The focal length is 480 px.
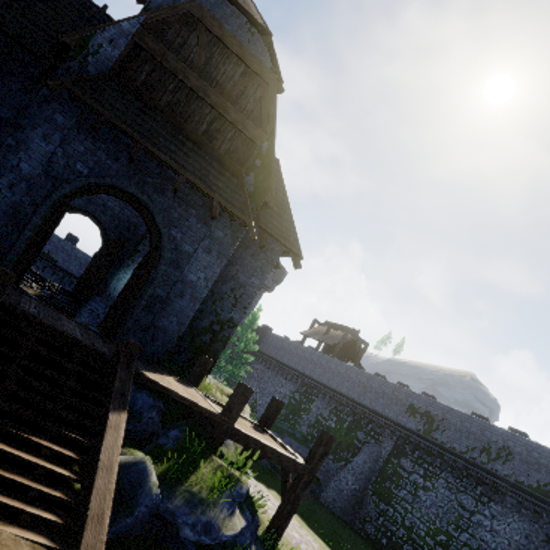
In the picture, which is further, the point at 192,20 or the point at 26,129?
the point at 192,20

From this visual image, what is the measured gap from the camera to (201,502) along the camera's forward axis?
29.4 feet

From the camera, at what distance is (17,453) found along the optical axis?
6912 millimetres

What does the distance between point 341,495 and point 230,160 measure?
1095 inches

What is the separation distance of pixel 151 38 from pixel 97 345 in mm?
8107

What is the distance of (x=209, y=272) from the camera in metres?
13.8

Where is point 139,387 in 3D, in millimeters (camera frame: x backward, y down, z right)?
(-11269, 2747, -3326)

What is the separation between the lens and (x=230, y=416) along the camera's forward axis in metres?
11.5

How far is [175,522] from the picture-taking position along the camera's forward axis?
847 cm

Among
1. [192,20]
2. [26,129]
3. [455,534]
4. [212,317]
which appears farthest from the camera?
[455,534]

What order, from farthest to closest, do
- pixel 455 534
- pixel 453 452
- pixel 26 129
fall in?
pixel 453 452 > pixel 455 534 > pixel 26 129

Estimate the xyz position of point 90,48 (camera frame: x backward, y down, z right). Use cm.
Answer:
(-1192, -567, -468)

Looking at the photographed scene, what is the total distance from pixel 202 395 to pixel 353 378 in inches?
1158

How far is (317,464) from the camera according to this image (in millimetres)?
12824

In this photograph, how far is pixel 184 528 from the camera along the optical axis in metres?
8.43

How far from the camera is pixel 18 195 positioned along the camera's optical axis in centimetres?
1137

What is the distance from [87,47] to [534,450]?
93.2ft

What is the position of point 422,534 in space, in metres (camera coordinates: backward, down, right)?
(-29.16, 15.77, 8.79)

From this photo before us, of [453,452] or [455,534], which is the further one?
[453,452]

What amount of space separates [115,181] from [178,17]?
477cm

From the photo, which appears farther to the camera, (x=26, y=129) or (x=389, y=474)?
(x=389, y=474)

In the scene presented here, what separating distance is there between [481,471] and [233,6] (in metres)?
27.2

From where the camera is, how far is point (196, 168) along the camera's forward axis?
12943mm
